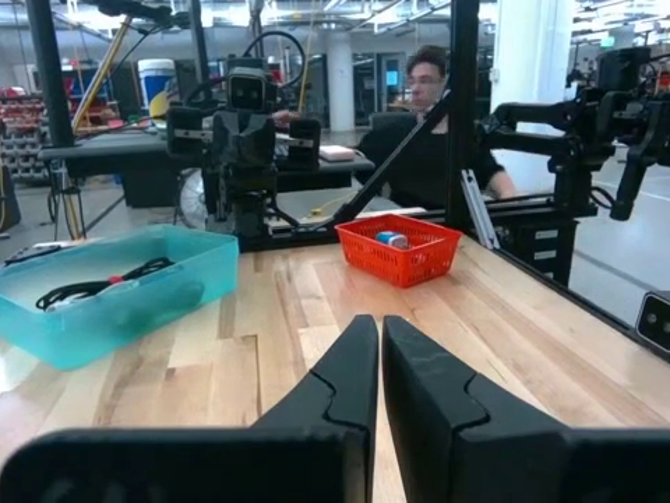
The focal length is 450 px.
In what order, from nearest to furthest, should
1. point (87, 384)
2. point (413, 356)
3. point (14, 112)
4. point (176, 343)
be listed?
point (413, 356) → point (87, 384) → point (176, 343) → point (14, 112)

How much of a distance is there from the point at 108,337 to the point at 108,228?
2930 millimetres

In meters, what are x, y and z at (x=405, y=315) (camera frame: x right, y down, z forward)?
(0.081, 0.074, 0.523)

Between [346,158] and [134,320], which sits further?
[346,158]

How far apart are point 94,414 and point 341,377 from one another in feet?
1.293

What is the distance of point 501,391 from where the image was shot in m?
0.068

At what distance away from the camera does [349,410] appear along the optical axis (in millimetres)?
62

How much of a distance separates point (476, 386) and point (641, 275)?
287.5cm

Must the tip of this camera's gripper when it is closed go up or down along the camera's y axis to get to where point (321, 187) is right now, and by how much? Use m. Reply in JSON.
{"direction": "up", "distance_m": 0.184}

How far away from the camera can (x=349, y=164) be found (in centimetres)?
117.5

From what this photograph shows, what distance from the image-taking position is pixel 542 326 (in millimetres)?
483

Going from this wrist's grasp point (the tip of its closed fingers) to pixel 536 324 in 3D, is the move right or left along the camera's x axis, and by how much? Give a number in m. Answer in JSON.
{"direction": "right", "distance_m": 0.208}

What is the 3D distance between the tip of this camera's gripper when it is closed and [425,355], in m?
0.028

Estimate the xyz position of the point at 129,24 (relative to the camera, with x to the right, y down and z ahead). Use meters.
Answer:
(-0.529, -0.582, 1.158)

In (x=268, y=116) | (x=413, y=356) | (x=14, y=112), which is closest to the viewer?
(x=413, y=356)

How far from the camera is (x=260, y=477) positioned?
35 mm

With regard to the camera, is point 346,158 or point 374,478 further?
point 346,158

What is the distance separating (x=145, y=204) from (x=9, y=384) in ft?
9.720

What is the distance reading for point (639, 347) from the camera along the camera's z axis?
437 millimetres

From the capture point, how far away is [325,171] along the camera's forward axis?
1154 mm

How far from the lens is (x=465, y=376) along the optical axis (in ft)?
0.238

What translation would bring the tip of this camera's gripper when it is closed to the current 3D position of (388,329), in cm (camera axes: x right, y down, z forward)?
(0.1, -0.3, -1.2)

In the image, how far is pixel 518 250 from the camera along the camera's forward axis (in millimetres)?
844

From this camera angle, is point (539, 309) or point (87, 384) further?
point (539, 309)

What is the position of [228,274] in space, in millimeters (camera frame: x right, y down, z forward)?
(-140, 30, 595)

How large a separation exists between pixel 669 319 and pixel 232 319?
446mm

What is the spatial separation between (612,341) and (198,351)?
421 millimetres
